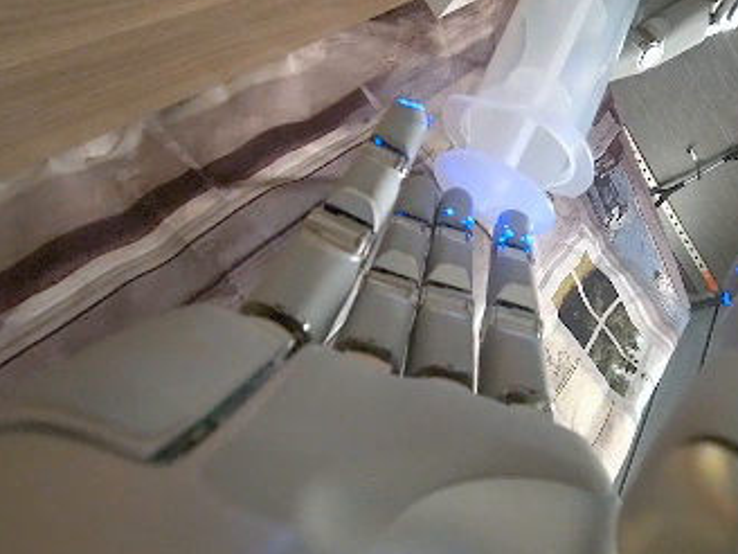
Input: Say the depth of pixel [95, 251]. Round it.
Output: 56 centimetres
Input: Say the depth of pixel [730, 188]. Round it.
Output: 178 centimetres
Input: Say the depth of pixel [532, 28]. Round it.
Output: 19 centimetres
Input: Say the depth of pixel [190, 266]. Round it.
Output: 58 centimetres
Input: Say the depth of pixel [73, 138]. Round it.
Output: 58 centimetres
